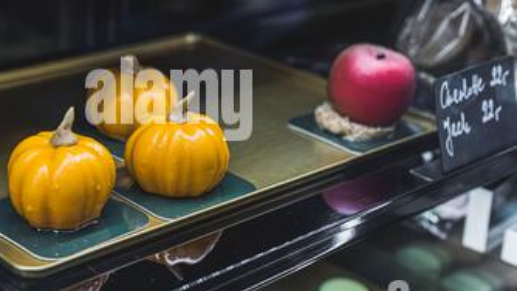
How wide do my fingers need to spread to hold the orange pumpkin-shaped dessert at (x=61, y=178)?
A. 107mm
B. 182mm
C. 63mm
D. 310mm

C.

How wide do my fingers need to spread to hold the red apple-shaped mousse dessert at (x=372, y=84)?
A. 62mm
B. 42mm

A.

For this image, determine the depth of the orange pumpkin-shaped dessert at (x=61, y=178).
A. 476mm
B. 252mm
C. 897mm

C.

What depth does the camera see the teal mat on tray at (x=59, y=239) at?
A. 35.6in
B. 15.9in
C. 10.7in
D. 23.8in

A.

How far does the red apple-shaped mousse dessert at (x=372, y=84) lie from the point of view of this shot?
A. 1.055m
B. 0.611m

A.

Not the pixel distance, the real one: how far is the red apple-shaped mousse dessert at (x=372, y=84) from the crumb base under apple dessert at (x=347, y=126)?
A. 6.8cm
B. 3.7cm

B.

